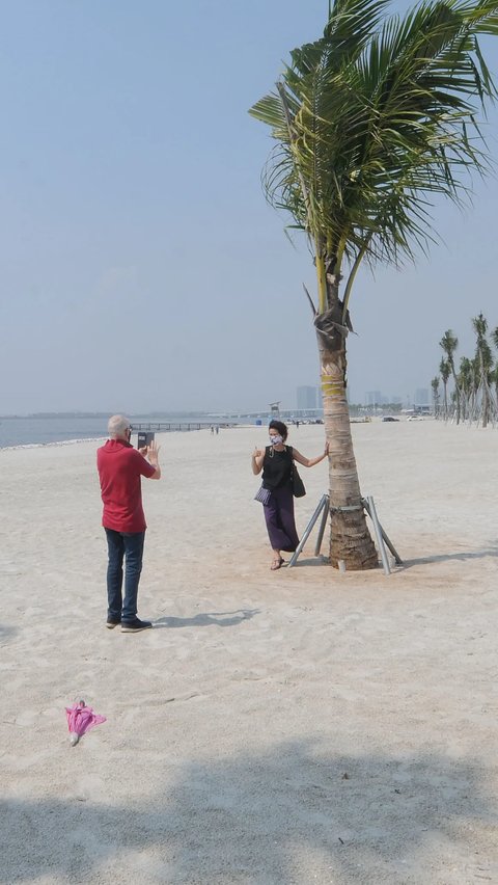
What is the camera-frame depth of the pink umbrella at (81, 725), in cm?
402.0
